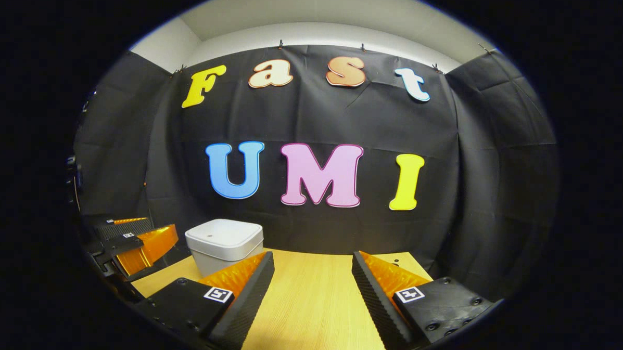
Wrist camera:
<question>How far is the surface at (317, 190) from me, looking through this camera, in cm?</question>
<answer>71.1 centimetres</answer>
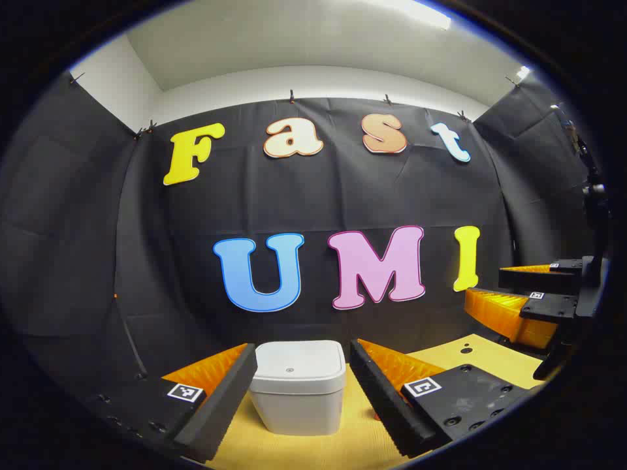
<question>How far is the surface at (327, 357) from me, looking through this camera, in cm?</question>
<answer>37.3 centimetres</answer>
